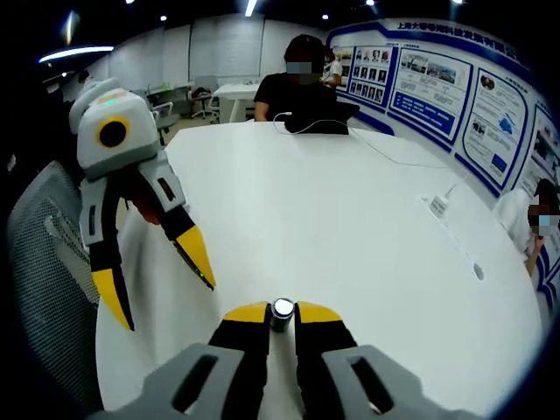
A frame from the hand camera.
How far into the scene is pixel column 355, row 74, counting from the camera? Answer in a sentence. The distance from the camera to pixel column 355, row 74 is 244.3 centimeters.
Give the depth of the table at column 302, row 192 relative to the camera. Answer in a sentence. The photo places the table at column 302, row 192 at a depth of 29.5 centimeters.
am i right that pixel column 128, row 218 is further from camera than pixel column 391, row 309 Yes
Along the viewing direction, how far away is pixel column 260, row 315? Answer in a sentence. From the lens, pixel column 260, row 315 is about 8.5 centimeters away.
Need depth of pixel column 255, row 265 from the camera. Answer in a sentence. The z-distance from the camera to pixel column 255, row 265 is 19.1 centimeters.
